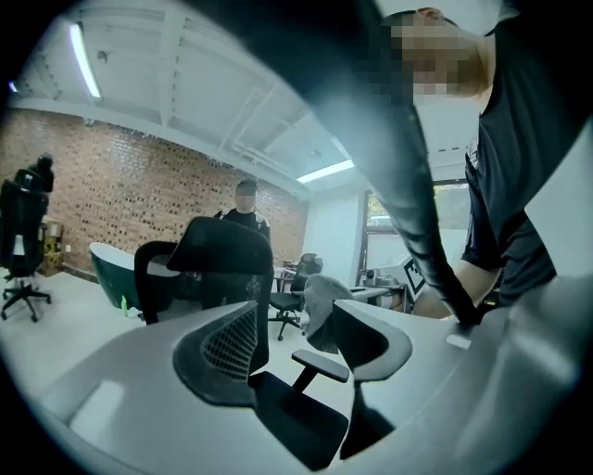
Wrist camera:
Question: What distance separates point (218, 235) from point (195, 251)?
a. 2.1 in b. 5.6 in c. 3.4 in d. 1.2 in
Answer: c.

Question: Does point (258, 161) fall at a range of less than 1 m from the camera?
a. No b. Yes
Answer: a.

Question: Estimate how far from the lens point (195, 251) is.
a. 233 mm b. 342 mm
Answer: b.

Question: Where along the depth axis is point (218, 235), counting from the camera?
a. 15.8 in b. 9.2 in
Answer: a.

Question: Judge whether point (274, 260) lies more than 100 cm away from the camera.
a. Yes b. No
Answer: a.

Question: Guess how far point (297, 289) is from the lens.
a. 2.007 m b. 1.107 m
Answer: a.

